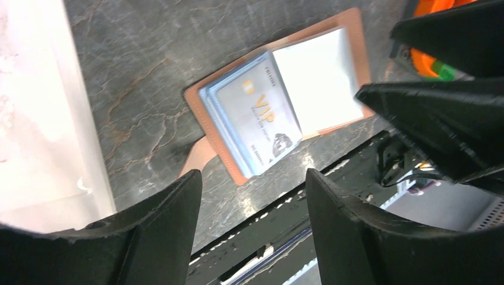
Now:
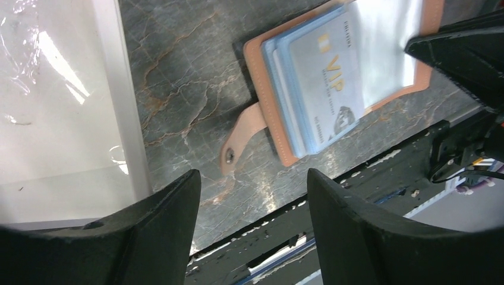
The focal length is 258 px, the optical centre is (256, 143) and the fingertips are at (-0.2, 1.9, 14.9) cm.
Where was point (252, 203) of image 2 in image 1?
[217, 219]
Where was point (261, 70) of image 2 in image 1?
[202, 111]
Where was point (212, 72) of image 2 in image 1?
[168, 105]
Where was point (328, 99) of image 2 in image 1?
[262, 129]
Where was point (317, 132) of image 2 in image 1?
[256, 157]
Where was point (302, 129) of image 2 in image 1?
[243, 156]
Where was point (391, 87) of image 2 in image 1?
[328, 107]
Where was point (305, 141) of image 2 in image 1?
[249, 165]
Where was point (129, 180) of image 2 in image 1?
[98, 205]
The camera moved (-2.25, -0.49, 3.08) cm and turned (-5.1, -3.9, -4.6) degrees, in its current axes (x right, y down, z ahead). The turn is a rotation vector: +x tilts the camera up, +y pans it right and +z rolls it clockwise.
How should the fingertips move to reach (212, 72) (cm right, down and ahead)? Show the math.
Match in image 1: (168, 105)
Lens distortion: small
Corrected for the turn = (168, 105) rotated by (5.1, 3.9, 4.6) degrees = (190, 76)
Parallax in x = 190 - 212 = -22 px
Pixels from centre = 190 - 256 = -66 px
Depth = (focal length * move right - pixels from centre * move ahead) / parallax = (258 * (-2.25) - (-66) * 3.08) / (-22) = (-580.5 - (-203.28)) / (-22) = -377.22 / (-22) = 17.1 cm
Right of the camera = (x - centre x) * depth / focal length = (212 - 256) * 17.1 / 258 = -2.9 cm
Down from the camera = (y - centre y) * depth / focal length = (72 - 143) * 17.1 / 258 = -4.7 cm
From the fingertips = (right, down, depth) - fingertips = (-2.9, -4.7, 17.1) - (-0.2, 1.9, 14.9) = (-2.7, -6.6, 2.2) cm
If I closed now, would that point be between the fingertips? no
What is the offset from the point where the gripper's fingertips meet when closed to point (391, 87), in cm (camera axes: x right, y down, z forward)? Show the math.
Match in image 1: (328, 107)
Lens distortion: small
Corrected for the turn = (328, 107) rotated by (5.1, 3.9, 4.6) degrees = (352, 89)
Parallax in x = 352 - 391 = -39 px
Pixels from centre = 352 - 256 = 96 px
Depth = (focal length * move right - pixels from centre * move ahead) / parallax = (258 * (-2.25) - 96 * 3.08) / (-39) = (-580.5 - 295.68) / (-39) = -876.18 / (-39) = 22.5 cm
Right of the camera: about 12.0 cm
Down from the camera: about -4.9 cm
From the fingertips = (right, down, depth) - fingertips = (12.0, -4.9, 22.5) - (-0.2, 1.9, 14.9) = (12.2, -6.8, 7.6) cm
If I closed now, would that point be between the fingertips? no
